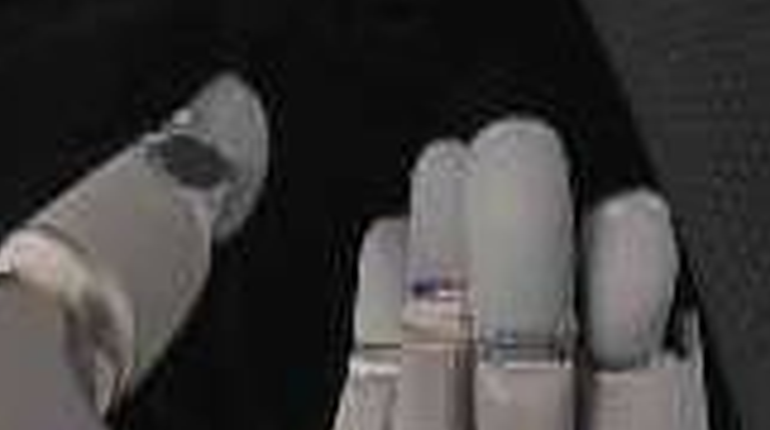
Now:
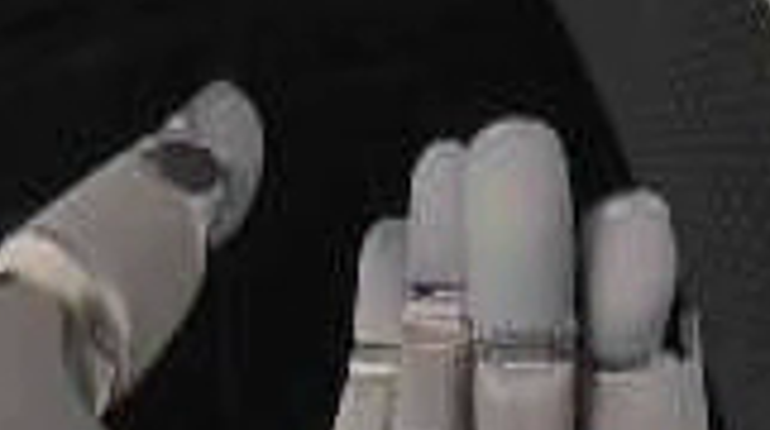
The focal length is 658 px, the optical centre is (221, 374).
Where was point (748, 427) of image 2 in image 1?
[751, 396]
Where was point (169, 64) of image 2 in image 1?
[177, 24]
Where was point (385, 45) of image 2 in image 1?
[394, 6]
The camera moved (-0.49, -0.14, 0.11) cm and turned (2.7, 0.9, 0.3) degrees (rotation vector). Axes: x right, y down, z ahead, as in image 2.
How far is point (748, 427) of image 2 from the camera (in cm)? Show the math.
In image 1: (751, 396)
Lens distortion: too large to triangulate
Estimated depth ≈ 28.2 cm
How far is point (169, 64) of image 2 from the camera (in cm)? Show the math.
In image 1: (177, 24)
Lens distortion: too large to triangulate
Estimated depth ≈ 108.1 cm
